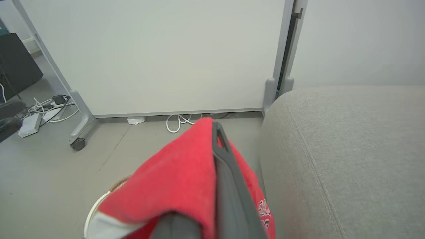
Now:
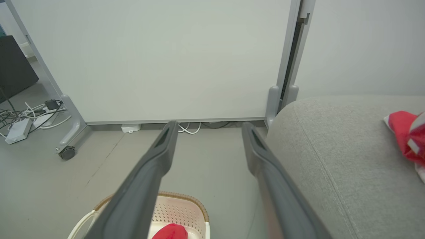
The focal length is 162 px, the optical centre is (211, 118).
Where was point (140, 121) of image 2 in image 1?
[145, 114]
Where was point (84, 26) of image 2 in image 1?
[90, 24]
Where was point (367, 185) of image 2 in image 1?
[339, 160]
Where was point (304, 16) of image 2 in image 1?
[298, 11]
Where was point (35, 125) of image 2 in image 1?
[45, 119]
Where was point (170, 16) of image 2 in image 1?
[171, 13]
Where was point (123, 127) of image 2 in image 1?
[129, 119]
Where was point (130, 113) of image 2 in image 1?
[135, 106]
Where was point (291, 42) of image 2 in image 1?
[286, 36]
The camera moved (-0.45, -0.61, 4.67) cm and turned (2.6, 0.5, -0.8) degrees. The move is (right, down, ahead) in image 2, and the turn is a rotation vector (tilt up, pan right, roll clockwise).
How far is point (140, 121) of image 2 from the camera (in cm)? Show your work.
In image 1: (145, 114)
Lens distortion: small
Corrected for the turn = (145, 114) rotated by (-2.6, -0.5, 0.8) degrees = (143, 120)
Parallax in x = 143 - 140 = 3 px, too small to triangulate
Depth by eye ≈ 81.8 cm
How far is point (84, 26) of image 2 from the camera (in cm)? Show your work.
In image 1: (90, 24)
Lens distortion: too large to triangulate
Depth by eye ≈ 56.1 cm
